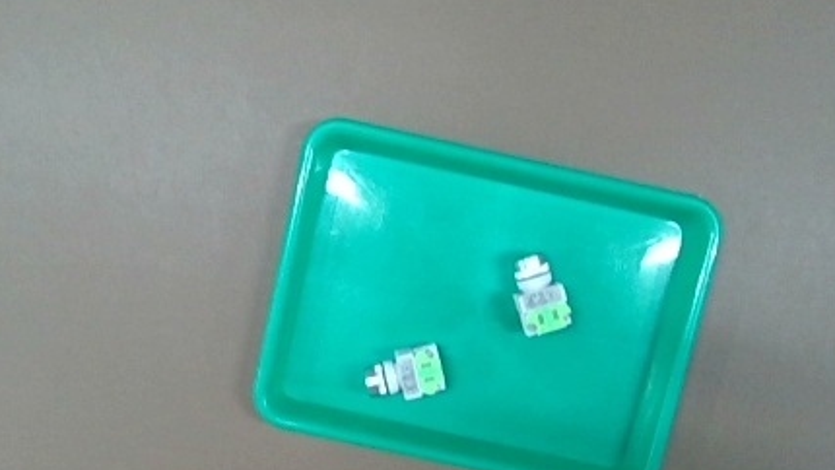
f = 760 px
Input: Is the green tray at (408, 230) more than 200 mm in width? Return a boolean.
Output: true
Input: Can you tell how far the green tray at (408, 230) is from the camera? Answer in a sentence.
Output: The z-distance from the camera to the green tray at (408, 230) is 62.1 cm.
